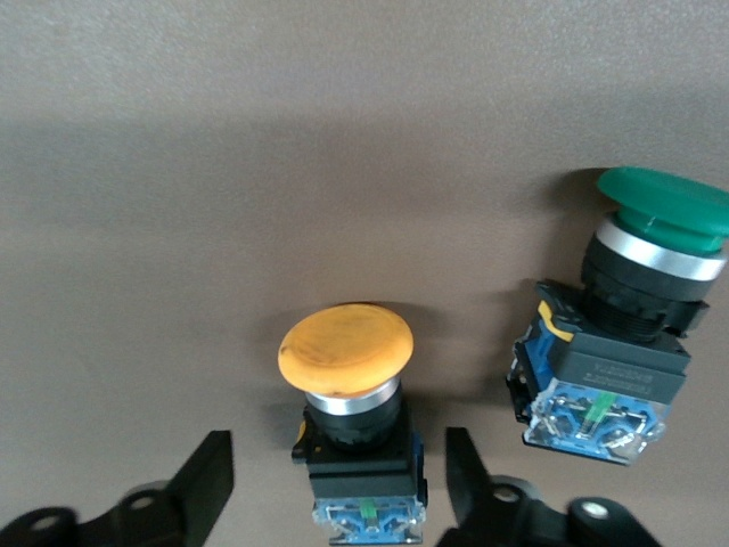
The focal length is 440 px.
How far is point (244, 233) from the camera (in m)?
0.133
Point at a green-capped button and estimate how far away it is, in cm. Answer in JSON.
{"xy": [679, 213], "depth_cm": 9.6}
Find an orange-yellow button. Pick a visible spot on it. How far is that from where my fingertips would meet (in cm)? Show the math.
Where the fingertips would meet: at (340, 445), depth ≈ 16.4 cm
Orange-yellow button: at (347, 348), depth ≈ 12.1 cm
Forward = object depth − fingertip depth = 12.1 − 16.4 = -4.3 cm
Right of the fingertips ≈ 0.5 cm
Down from the fingertips ≈ -4.3 cm
Distance = √(forward² + right² + down²) = √((-4.3)² + 0.5² + (-4.3)²) = 6.1 cm
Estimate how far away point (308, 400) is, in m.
0.127
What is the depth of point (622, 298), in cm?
10.9
